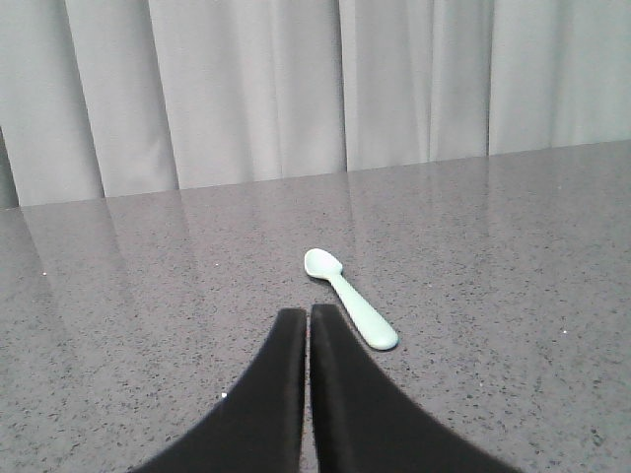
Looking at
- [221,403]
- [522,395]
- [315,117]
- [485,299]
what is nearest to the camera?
[221,403]

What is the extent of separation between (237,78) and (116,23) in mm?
183

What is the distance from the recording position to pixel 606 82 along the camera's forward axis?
0.779 metres

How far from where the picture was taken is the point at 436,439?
6.6cm

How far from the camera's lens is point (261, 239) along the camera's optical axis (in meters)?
0.544

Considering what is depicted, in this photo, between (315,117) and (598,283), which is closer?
(598,283)

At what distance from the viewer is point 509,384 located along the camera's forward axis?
0.286m

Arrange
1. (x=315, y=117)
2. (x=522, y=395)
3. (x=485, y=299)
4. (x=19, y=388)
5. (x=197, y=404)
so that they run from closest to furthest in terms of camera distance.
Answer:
(x=522, y=395) < (x=197, y=404) < (x=19, y=388) < (x=485, y=299) < (x=315, y=117)

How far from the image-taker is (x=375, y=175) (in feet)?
2.441

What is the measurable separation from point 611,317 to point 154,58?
0.660 meters

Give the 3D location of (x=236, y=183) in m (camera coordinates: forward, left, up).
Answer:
(0.798, 0.110, 0.053)

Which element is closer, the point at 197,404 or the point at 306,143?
the point at 197,404

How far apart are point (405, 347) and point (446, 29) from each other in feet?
1.811

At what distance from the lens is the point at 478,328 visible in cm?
34.3

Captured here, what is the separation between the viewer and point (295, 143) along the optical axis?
779 mm

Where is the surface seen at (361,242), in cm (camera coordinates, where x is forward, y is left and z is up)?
(50.8, -6.0, -2.7)

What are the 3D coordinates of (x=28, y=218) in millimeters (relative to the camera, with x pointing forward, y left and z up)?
(725, 403, -2)

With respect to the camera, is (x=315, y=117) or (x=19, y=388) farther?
(x=315, y=117)

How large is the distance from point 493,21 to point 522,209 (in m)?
0.346

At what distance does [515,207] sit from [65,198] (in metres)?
0.663

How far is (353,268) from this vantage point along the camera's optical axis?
453 millimetres

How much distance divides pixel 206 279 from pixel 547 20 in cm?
62.4

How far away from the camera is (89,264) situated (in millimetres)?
533
